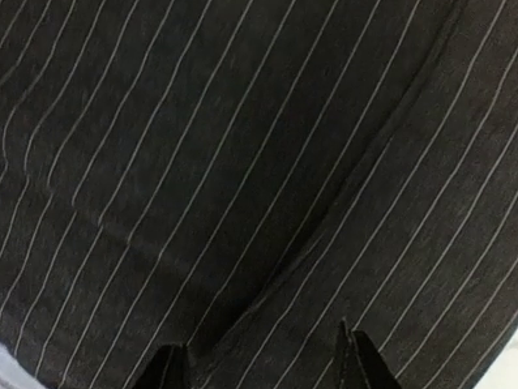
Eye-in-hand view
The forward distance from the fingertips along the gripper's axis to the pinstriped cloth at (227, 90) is 69 millimeters.
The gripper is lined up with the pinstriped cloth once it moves 6 millimeters left and 40 millimeters up.
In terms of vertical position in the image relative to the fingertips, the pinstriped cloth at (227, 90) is further up.
